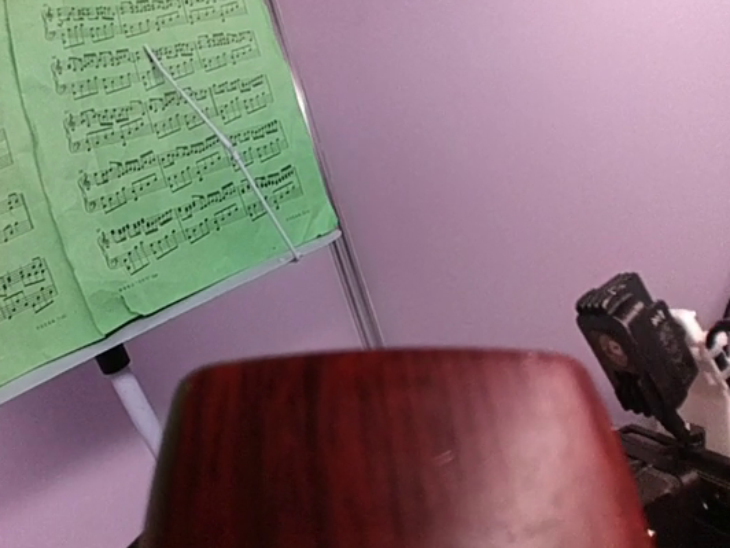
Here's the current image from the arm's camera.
Q1. Now determine: the spot at (292, 324) or the spot at (703, 65), which is farther from the camera?
A1. The spot at (292, 324)

Q2. how far away is the spot at (314, 324) from the camera in this shot
(Unit: inches)
A2. Approximately 34.7 inches

Q3. How far is the spot at (603, 170) from where the picture was taken (inches)?
A3. Approximately 22.2 inches

Q4. Could you estimate how far the spot at (206, 341) is from the camera (inches)?
A4. Approximately 28.1 inches

Q5. Which of the spot at (51, 133) and the spot at (408, 48) is at the front, depth-wise?
A5. The spot at (51, 133)

